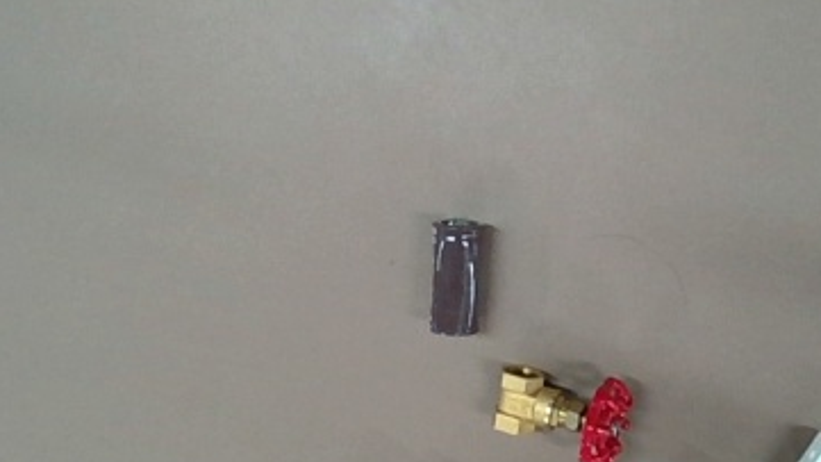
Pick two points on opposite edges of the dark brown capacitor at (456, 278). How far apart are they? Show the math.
Physical span ≈ 6.4 cm
Endpoints: (453, 335), (460, 219)
Apparent span = sqrt((460 - 453)^2 + (335 - 219)^2) = 116 px
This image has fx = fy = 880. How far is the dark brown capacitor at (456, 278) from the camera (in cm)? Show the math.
Distance = focal length * physical span / apparent span = 880 * 6.4 / 116 = 48.6 cm
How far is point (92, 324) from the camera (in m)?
0.560
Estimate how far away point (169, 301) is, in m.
0.547
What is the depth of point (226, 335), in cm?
54.3
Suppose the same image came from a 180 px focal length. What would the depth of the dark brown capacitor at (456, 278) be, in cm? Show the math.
Distance = focal length * physical span / apparent span = 180 * 6.4 / 116 = 9.9 cm
